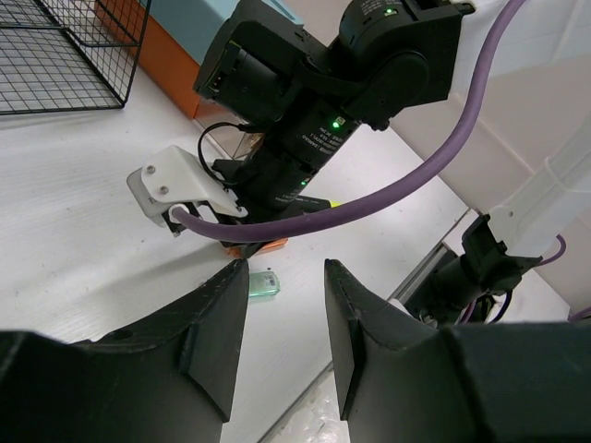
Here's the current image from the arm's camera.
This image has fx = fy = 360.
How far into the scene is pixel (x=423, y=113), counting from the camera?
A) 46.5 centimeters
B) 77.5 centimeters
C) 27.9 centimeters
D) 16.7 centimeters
B) 77.5 centimeters
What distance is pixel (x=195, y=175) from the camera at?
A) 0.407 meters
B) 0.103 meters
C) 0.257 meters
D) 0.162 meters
C) 0.257 meters
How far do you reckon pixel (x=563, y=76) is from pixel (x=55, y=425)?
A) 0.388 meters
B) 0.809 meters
B) 0.809 meters
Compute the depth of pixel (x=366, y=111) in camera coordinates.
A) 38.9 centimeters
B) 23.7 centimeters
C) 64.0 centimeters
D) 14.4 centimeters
B) 23.7 centimeters
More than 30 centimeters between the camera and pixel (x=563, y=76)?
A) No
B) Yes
B) Yes
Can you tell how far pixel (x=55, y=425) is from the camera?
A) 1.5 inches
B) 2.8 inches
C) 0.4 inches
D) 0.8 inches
A) 1.5 inches
